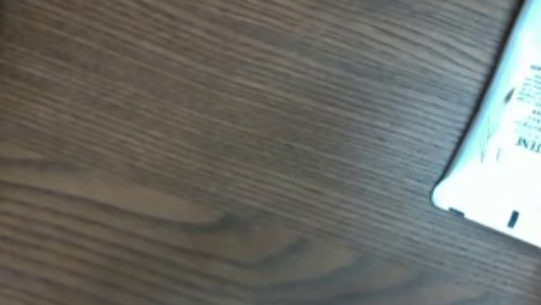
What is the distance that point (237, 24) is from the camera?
0.916 ft

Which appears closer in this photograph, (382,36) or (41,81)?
(382,36)

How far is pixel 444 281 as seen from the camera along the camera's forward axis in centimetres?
25.6

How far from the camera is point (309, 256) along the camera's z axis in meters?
0.268

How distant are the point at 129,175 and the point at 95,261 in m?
0.046

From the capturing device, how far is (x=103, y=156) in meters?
0.288

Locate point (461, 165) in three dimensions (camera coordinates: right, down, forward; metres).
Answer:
(0.088, 0.006, 0.248)

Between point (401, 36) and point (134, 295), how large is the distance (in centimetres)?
18.2

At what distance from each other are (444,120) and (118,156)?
0.522 ft

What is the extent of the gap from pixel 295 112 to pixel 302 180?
33 mm

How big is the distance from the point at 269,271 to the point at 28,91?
0.148m

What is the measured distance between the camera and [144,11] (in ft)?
0.943

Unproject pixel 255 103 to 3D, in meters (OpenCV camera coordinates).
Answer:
(-0.006, -0.023, 0.276)

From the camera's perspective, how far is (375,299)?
262 mm

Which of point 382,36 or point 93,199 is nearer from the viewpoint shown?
point 382,36

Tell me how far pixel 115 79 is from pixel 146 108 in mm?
21

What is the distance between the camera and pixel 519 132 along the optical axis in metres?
0.233

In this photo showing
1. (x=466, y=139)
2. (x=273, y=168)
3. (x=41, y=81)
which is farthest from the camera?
(x=41, y=81)

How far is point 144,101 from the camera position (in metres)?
0.286

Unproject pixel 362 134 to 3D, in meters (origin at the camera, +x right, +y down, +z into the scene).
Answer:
(0.044, -0.008, 0.266)

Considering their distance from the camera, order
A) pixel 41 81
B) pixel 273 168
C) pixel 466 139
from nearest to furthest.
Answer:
pixel 466 139 → pixel 273 168 → pixel 41 81

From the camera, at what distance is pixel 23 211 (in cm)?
29.4
